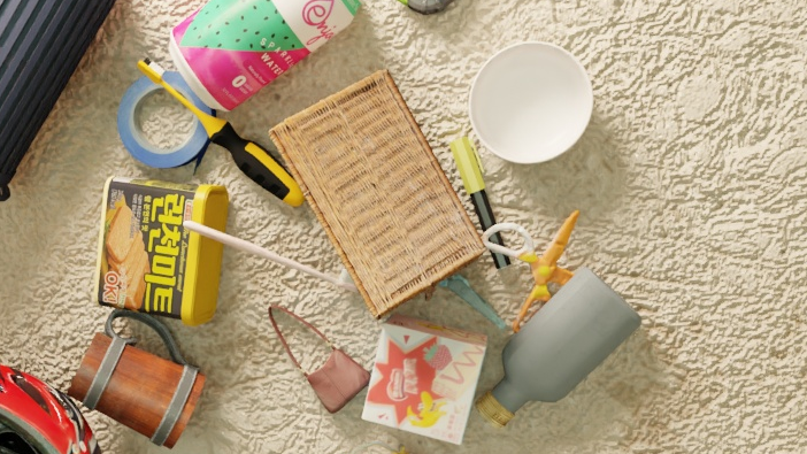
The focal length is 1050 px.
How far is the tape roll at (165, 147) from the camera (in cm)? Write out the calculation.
Edges: (164, 71), (164, 169)
Physical span ≈ 9.3 cm
Span in pixels = 169 - 71 = 98 px
Depth = focal length · physical span / span in pixels = 1050 · 9.3 / 98 = 99.6 cm
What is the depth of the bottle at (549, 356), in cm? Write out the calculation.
Edges: (612, 289), (486, 419)
Physical span ≈ 16.4 cm
Span in pixels = √((612 - 486)² + (419 - 289)²) = 181 px
Depth = focal length · physical span / span in pixels = 1050 · 16.4 / 181 = 95.1 cm
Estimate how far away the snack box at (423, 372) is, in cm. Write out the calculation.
Edges: (437, 325), (412, 433)
Physical span ≈ 10.1 cm
Span in pixels = √((437 - 412)² + (433 - 325)²) = 111 px
Depth = focal length · physical span / span in pixels = 1050 · 10.1 / 111 = 95.5 cm
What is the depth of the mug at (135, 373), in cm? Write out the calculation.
Edges: (88, 348), (195, 404)
Physical span ≈ 11.7 cm
Span in pixels = √((195 - 88)² + (404 - 348)²) = 121 px
Depth = focal length · physical span / span in pixels = 1050 · 11.7 / 121 = 101.5 cm
